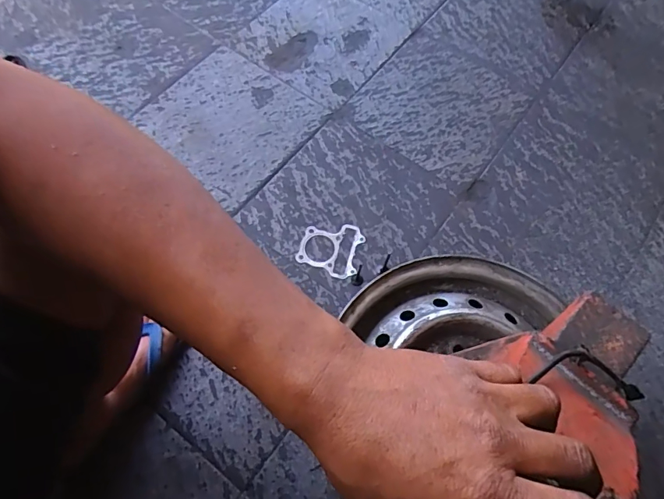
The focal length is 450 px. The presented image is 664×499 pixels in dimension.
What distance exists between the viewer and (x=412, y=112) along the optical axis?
0.882 metres

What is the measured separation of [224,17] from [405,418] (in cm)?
99.4

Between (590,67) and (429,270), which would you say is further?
(590,67)

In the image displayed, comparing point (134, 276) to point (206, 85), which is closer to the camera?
point (134, 276)

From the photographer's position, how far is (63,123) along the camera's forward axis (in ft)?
0.722

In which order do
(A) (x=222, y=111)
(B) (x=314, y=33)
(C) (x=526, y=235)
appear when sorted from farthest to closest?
(B) (x=314, y=33)
(A) (x=222, y=111)
(C) (x=526, y=235)

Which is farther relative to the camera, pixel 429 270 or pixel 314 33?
pixel 314 33

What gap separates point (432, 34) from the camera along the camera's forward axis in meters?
0.967

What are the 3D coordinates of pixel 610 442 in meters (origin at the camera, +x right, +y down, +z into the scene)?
(0.212, 0.147, 0.341)

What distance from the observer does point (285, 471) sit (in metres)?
0.616

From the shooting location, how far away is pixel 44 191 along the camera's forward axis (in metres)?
0.214

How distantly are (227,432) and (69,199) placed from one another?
508 millimetres

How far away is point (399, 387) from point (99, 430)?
51.7 centimetres

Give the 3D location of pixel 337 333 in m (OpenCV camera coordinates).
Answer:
(0.003, 0.043, 0.231)

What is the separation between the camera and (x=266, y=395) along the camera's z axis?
217mm

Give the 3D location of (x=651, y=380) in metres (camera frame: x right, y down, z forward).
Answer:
(0.487, 0.201, 0.685)

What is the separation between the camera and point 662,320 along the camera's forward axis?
724 millimetres

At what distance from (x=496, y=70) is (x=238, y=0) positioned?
587 mm

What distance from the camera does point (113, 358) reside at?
0.355 metres

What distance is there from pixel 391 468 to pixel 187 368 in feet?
1.736

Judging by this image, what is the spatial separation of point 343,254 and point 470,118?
0.389 m

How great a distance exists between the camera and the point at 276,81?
2.959 feet

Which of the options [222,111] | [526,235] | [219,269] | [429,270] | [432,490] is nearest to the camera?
[432,490]
